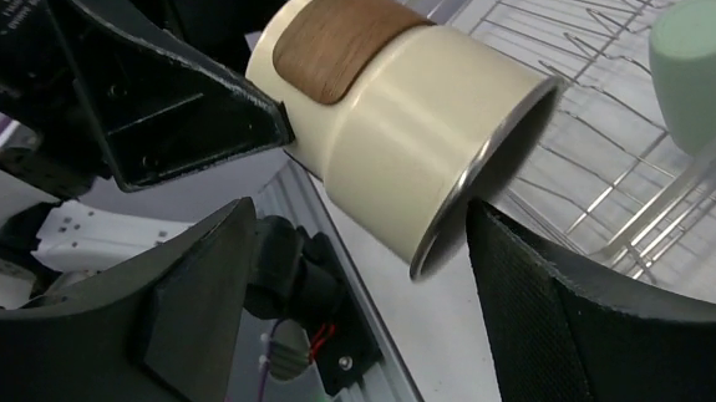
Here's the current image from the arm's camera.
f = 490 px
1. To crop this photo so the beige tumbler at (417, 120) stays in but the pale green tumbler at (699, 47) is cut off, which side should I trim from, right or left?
right
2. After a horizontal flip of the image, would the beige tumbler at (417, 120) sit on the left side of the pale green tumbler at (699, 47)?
no
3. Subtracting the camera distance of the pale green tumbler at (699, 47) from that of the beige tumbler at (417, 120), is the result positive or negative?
negative
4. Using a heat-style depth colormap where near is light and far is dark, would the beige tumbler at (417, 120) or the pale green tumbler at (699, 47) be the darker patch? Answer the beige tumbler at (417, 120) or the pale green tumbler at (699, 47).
the pale green tumbler
